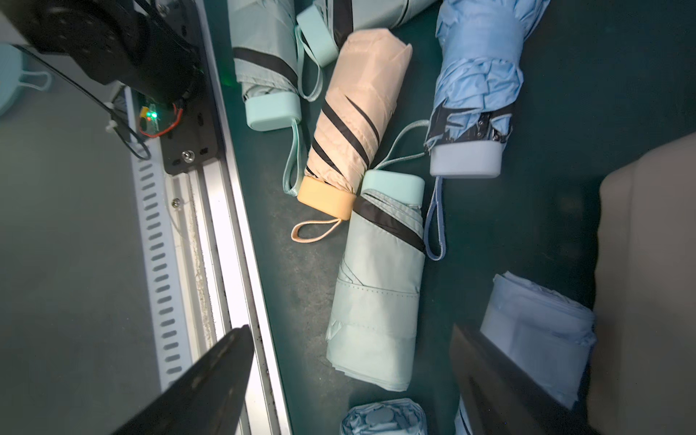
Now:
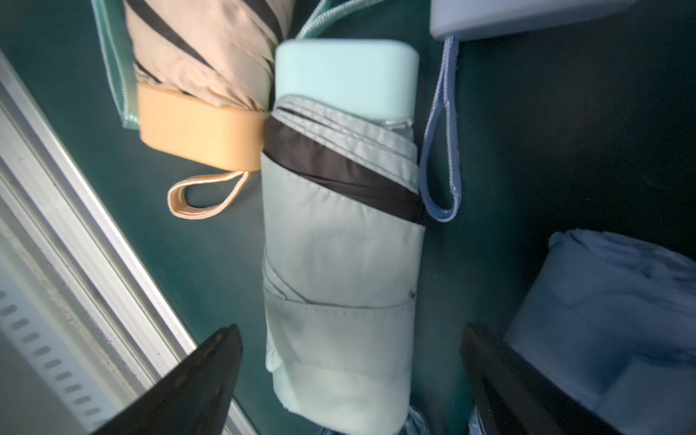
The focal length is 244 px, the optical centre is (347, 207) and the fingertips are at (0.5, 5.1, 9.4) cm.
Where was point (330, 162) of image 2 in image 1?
[383, 217]
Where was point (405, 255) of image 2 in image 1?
[414, 265]
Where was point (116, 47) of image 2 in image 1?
[299, 161]
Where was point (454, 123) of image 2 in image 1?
[441, 211]
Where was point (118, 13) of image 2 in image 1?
[305, 148]
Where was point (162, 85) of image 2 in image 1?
[318, 178]
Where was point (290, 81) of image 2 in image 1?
[370, 183]
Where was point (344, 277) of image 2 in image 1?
[384, 273]
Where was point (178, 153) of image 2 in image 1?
[315, 207]
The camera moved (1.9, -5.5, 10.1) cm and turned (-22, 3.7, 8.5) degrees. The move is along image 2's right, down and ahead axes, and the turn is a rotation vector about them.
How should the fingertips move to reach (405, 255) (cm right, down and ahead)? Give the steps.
Match in image 1: (414, 265)
Lens distortion: small
With the camera's turn undone = (414, 265) rotated by (22, -3.7, -8.5) degrees = (397, 161)
Shift in y = 161 − 255 = -94 px
Pixels from centre = 161 − 207 = -46 px
Depth = (focal length × move down − pixels from centre × move ahead) ÷ shift = (244 × (-5.5) − (-46) × 10.1) ÷ (-94) = (-1342 − (-464.6)) ÷ (-94) = -877.4 ÷ (-94) = 9.3 cm
Right of the camera = (x − centre x) × depth ÷ focal length = (405 − 347) × 9.3 ÷ 244 = 2.2 cm
Down from the camera = (y − centre y) × depth ÷ focal length = (255 − 207) × 9.3 ÷ 244 = 1.8 cm
Offset = (right, down, depth) − fingertips = (2.2, 1.8, 9.3) − (0.5, 5.1, 9.4) = (1.7, -3.3, -0.1) cm
Would the fingertips close on that exact spot? no
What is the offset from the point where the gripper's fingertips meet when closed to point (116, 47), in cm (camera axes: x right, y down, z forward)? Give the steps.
Match in image 1: (299, 161)
Lens distortion: small
With the camera's turn undone = (299, 161) rotated by (22, -3.7, -8.5) degrees = (258, 60)
Shift in x = 258 − 116 = 142 px
Pixels from centre = 258 − 347 = -89 px
Depth = (focal length × move right − pixels from centre × move ahead) ÷ shift = (244 × 1.9 − (-89) × 10.1) ÷ 142 = (463.6 − (-898.9)) ÷ 142 = 1362.5 ÷ 142 = 9.6 cm
Right of the camera ≈ -9.1 cm
Down from the camera ≈ -5.9 cm
Offset = (right, down, depth) − fingertips = (-9.1, -5.9, 9.6) − (0.5, 5.1, 9.4) = (-9.6, -11.0, 0.2) cm
Would the fingertips close on that exact spot? no
